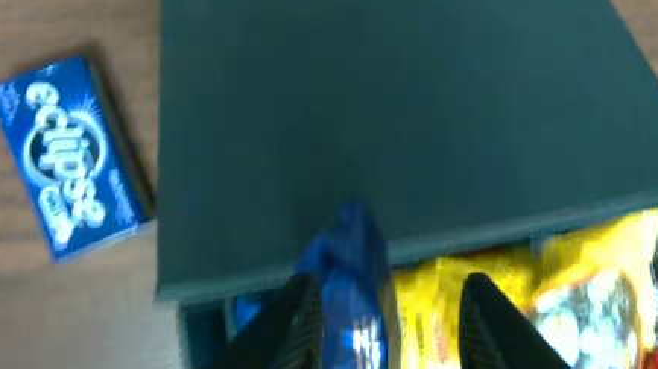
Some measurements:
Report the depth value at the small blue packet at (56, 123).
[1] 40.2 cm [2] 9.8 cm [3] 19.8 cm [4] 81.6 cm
[3]
